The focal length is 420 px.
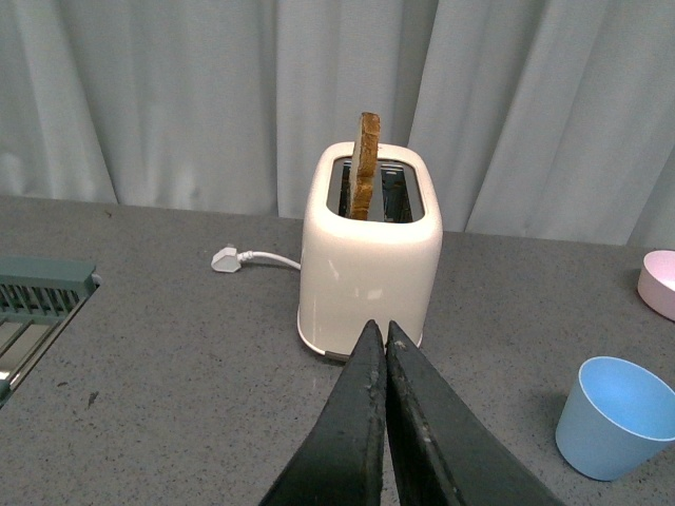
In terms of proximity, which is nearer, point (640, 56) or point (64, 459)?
point (64, 459)

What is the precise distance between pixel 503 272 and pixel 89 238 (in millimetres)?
603

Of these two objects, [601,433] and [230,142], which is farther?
[230,142]

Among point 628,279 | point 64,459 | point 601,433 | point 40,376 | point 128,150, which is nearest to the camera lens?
point 601,433

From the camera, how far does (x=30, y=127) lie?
2.074ft

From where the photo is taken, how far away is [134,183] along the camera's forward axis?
67.8cm

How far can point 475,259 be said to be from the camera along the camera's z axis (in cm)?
62.4

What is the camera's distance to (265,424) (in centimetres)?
38.0

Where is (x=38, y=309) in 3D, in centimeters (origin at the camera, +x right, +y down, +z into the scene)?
(-40.6, 6.9, 56.8)

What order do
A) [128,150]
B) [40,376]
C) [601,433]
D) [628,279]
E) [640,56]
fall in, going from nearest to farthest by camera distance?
[601,433], [40,376], [640,56], [628,279], [128,150]

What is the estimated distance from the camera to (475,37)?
1.703 feet

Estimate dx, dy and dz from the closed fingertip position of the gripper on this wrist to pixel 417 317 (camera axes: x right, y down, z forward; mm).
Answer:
(68, 39, 307)

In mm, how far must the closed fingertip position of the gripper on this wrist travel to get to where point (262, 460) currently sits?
301

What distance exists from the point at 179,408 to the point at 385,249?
0.785 feet

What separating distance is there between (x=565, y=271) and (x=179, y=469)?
0.559 meters

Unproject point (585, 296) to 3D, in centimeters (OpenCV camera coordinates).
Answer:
(33.7, 5.1, 56.5)

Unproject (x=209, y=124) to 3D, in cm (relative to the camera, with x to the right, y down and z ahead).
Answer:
(-18.6, -19.6, 61.4)

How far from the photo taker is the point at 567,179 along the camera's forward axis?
0.619m

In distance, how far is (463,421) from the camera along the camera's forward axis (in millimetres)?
68

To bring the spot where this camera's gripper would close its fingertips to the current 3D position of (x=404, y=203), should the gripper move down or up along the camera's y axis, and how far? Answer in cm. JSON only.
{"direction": "up", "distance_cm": 7.6}

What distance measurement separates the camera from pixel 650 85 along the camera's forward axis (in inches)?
21.11

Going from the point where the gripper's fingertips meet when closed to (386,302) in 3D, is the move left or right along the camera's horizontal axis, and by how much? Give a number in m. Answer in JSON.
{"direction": "right", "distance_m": 0.035}

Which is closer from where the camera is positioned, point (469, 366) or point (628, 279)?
point (469, 366)

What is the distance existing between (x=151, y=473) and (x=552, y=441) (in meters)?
0.351

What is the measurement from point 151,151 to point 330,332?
17.14 inches

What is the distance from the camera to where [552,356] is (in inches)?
18.52

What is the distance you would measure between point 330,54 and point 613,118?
1.275ft
